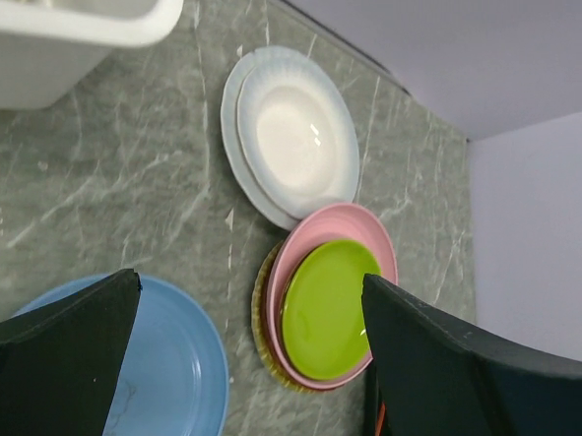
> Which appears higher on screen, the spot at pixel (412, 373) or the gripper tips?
The gripper tips are higher in the image.
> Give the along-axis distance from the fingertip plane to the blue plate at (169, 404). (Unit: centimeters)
1.6 centimeters forward.
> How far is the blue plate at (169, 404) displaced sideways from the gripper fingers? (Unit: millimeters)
Approximately 78 millimeters left.
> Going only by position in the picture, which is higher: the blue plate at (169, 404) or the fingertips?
In the picture, the fingertips appear higher than the blue plate at (169, 404).
